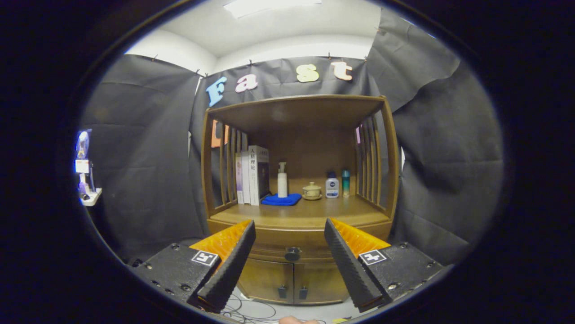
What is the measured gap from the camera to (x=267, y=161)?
702 millimetres

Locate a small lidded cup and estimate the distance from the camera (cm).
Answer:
[312,190], 61.2 cm

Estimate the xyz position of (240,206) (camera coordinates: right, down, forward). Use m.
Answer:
(-0.201, 0.194, 0.524)

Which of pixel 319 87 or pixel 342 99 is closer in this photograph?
pixel 342 99

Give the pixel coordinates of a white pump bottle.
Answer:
(282, 180)

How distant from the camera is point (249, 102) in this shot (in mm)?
390

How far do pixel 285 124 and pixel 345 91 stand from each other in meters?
0.869

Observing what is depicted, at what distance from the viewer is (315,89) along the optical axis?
1.104 meters

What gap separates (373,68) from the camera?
3.009 feet

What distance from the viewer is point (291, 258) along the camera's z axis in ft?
0.978

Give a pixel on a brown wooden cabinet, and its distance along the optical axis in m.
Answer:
(296, 211), 0.484 m

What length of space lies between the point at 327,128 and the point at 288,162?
267 mm

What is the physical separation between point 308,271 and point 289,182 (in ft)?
1.567

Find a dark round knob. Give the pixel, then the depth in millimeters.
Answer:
(292, 254), 300 millimeters

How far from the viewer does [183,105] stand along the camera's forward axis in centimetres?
101.2

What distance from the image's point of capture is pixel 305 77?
1.129 m

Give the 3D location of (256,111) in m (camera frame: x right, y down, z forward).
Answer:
(-0.116, -0.201, 0.444)

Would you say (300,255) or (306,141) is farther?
(306,141)

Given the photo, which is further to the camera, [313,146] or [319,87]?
[319,87]

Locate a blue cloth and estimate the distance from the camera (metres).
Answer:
(281, 200), 0.564 metres

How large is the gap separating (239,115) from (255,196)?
36.5 centimetres

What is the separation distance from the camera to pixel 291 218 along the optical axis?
42.0 cm
